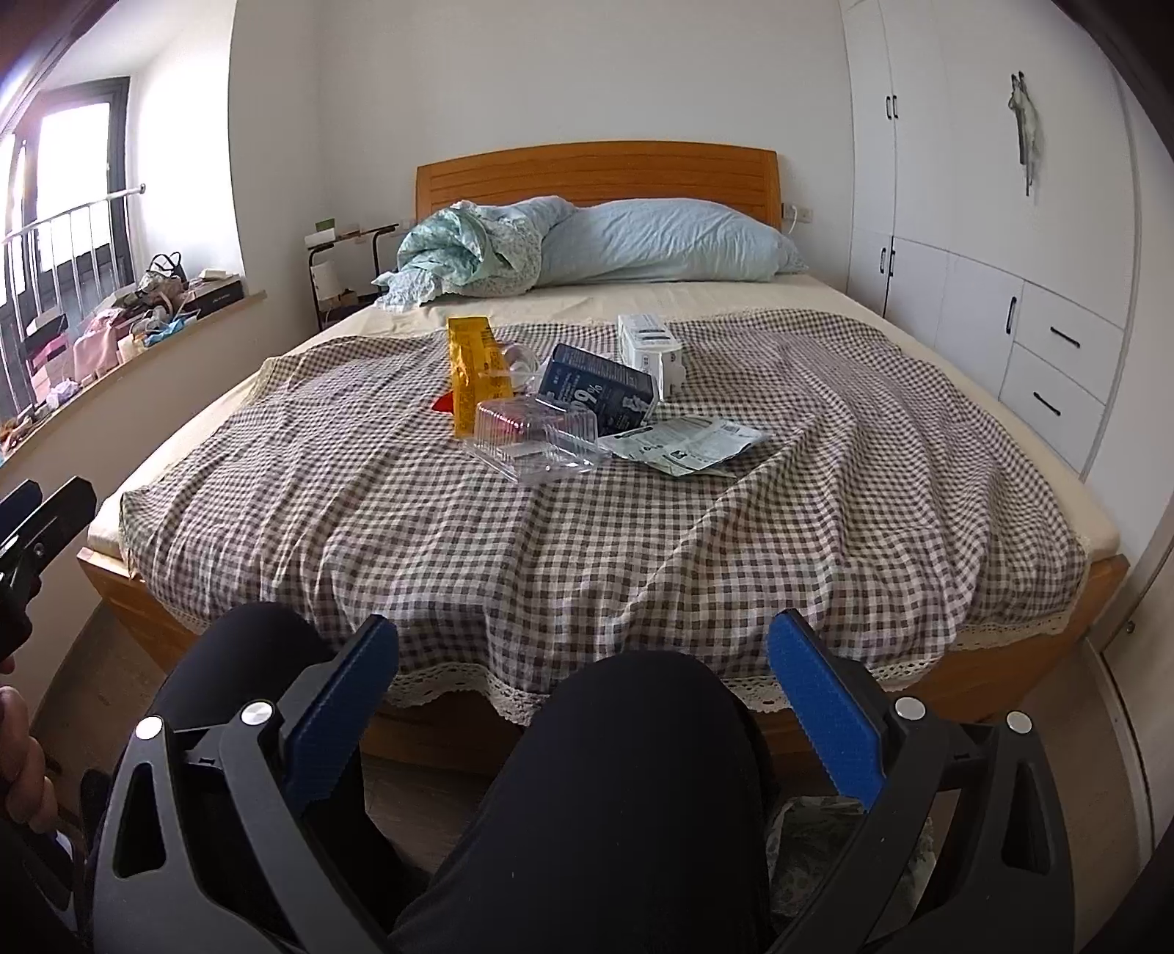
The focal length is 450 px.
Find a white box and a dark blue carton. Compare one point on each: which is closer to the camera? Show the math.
White box: at (651, 344), depth ≈ 61.5 cm
Dark blue carton: at (599, 392), depth ≈ 50.8 cm
Depths: 50.8 < 61.5
Closer to the camera: dark blue carton
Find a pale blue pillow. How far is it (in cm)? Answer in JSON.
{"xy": [661, 241], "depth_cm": 130.0}
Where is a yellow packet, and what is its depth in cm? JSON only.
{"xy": [475, 372], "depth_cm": 56.8}
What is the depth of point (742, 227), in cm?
127.5
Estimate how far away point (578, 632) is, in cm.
32.2
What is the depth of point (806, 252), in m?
1.873
